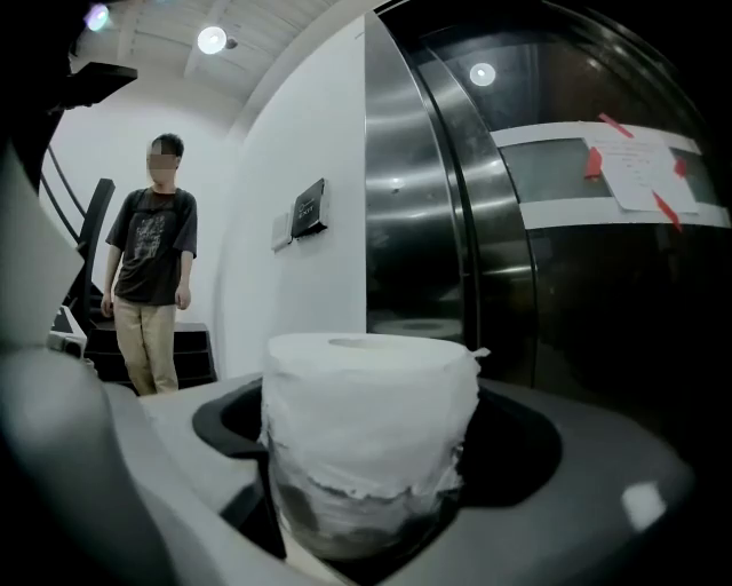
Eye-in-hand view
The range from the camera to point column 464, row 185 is 112 mm.
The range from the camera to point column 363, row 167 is 216 mm.
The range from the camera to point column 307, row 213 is 271 mm.
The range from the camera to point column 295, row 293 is 294 mm.
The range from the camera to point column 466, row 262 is 104 mm.
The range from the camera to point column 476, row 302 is 104 mm.
